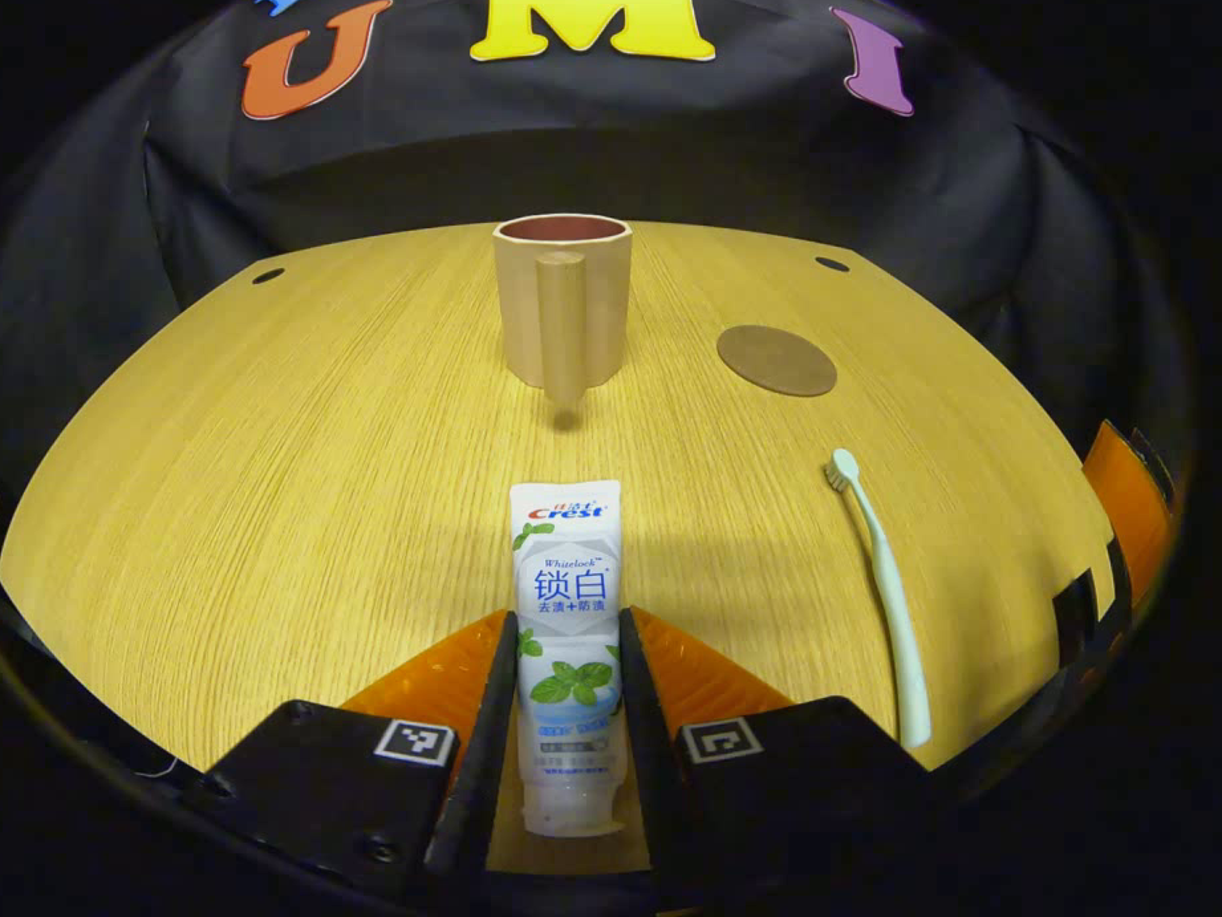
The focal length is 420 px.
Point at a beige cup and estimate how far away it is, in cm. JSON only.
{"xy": [549, 328], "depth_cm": 19.5}
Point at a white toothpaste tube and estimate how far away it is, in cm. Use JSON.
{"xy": [567, 516], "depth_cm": 14.2}
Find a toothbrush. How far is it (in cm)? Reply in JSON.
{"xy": [844, 467], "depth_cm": 19.6}
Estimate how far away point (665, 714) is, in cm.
7.9
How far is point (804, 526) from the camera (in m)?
0.187
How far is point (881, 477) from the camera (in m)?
0.205
